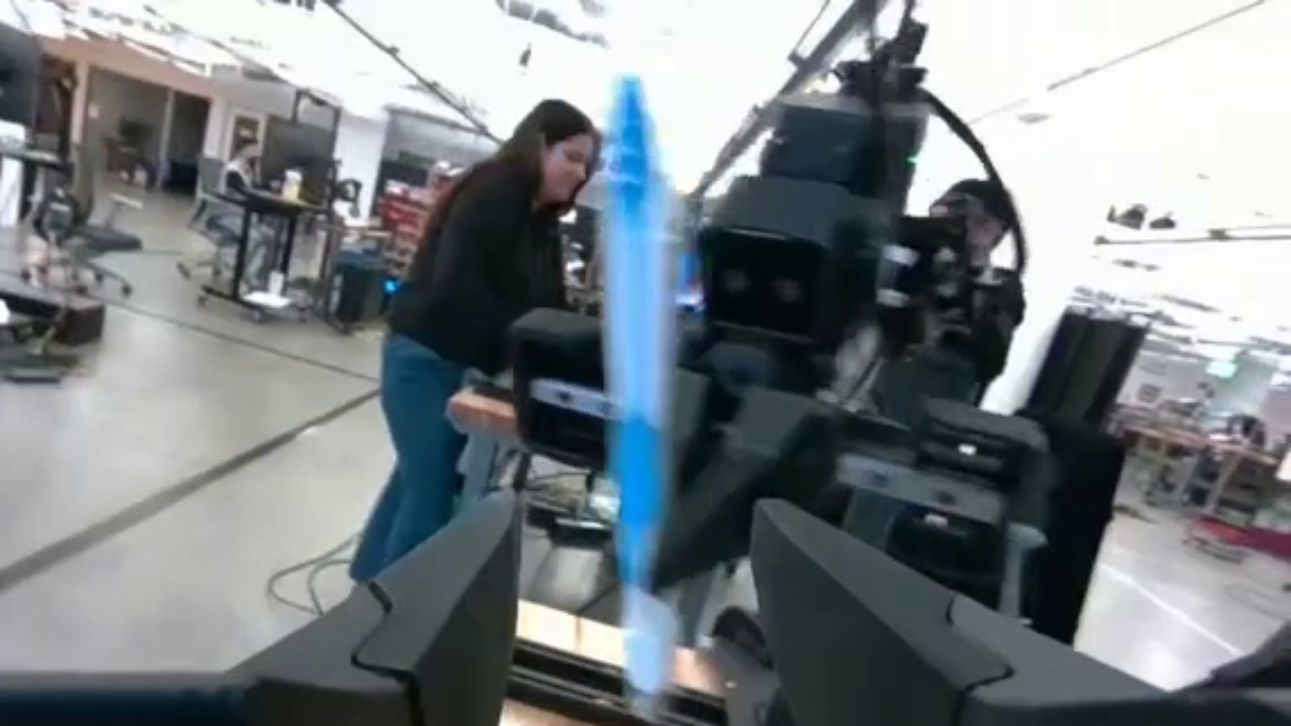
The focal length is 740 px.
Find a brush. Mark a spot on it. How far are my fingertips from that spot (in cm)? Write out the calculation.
Where the fingertips would meet: pixel (639, 541), depth ≈ 11.0 cm
Brush: pixel (634, 387), depth ≈ 16.9 cm
Ahead = object depth - fingertip depth = 16.9 - 11.0 = 5.9 cm
Right of the fingertips ≈ 0.4 cm
Down from the fingertips ≈ -2.5 cm
Distance = sqrt(ahead^2 + right^2 + down^2) = sqrt(5.9^2 + 0.4^2 + (-2.5)^2) = 6.4 cm
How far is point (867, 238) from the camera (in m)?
0.238
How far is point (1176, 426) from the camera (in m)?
4.785
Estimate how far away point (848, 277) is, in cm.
24.1
